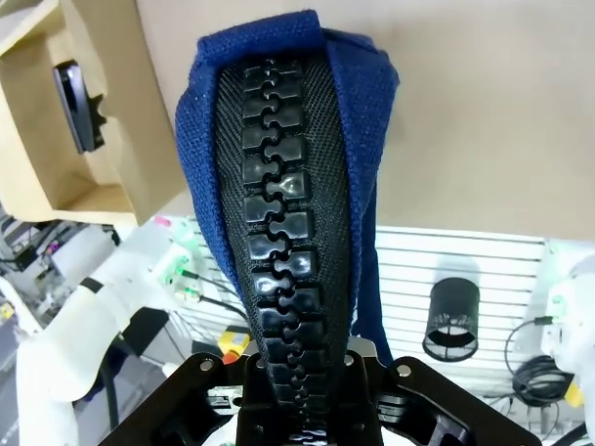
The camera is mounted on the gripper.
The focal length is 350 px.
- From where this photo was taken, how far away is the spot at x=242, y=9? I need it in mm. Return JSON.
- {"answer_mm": 254}
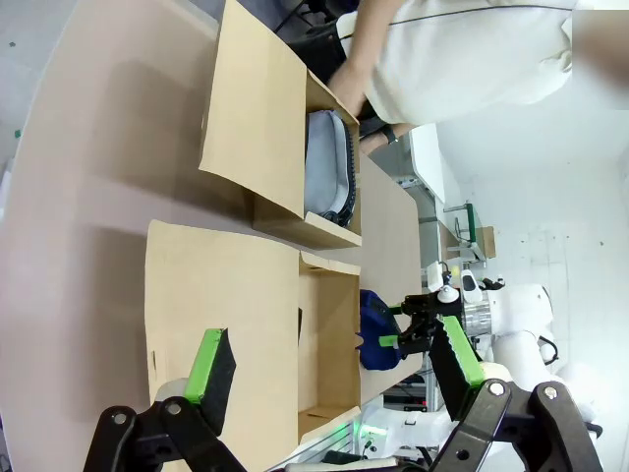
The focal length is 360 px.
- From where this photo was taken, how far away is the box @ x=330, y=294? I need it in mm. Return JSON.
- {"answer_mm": 614}
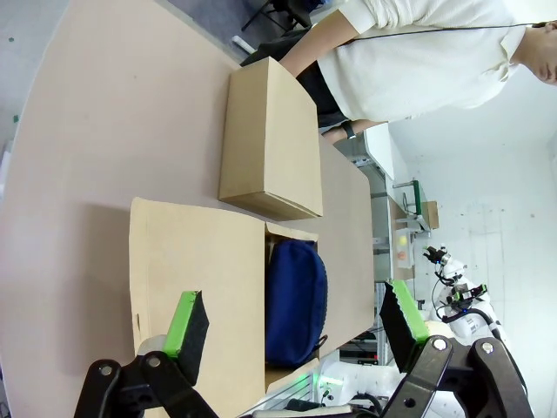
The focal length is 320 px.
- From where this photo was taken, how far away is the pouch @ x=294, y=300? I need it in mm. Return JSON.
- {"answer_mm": 503}
